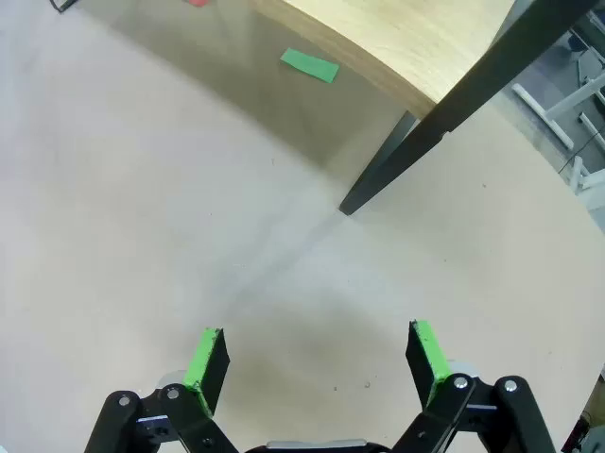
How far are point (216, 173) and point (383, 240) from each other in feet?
0.473

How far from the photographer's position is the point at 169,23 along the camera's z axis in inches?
10.89

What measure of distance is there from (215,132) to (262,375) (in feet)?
0.648

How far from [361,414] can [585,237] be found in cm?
33.0

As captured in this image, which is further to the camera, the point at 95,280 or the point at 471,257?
the point at 471,257

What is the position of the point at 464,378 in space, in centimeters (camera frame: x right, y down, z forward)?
(5.1, 4.5, 9.2)

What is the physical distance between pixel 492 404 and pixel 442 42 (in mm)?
135

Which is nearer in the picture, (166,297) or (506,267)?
(166,297)

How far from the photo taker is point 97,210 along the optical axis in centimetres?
24.4

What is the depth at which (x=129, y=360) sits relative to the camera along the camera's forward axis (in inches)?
9.12

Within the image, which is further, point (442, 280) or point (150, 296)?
point (442, 280)

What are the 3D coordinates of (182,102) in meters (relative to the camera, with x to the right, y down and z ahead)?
(-0.104, -0.116, 0.266)

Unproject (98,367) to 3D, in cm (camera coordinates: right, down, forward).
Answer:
(-16.5, 10.7, 22.7)

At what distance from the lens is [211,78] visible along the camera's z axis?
0.273 meters

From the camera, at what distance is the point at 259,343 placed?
0.248 m

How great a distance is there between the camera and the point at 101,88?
10.16 inches

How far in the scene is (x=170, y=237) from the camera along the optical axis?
250 mm

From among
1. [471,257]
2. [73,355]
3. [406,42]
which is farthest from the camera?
[471,257]

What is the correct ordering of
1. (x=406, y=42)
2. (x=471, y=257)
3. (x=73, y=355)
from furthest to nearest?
1. (x=471, y=257)
2. (x=73, y=355)
3. (x=406, y=42)

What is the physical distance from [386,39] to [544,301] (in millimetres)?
315

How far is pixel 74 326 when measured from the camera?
228mm

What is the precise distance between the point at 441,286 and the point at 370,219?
8.6cm

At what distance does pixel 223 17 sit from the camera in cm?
28.4
